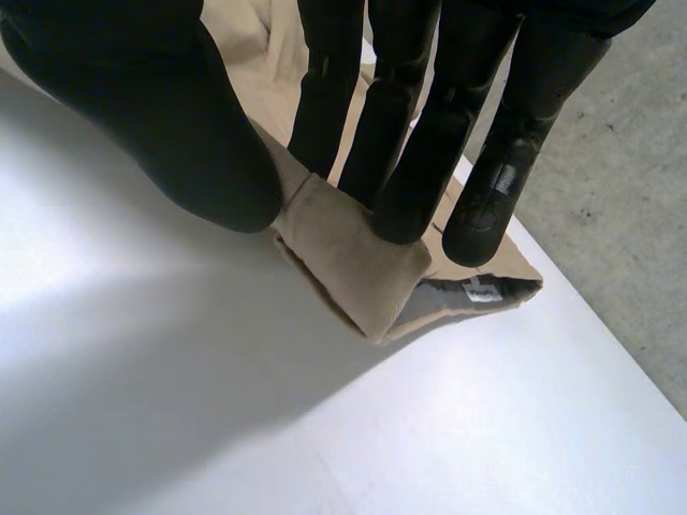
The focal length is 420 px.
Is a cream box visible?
no
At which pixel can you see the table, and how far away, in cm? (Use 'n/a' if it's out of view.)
(x=161, y=407), 15.9 cm
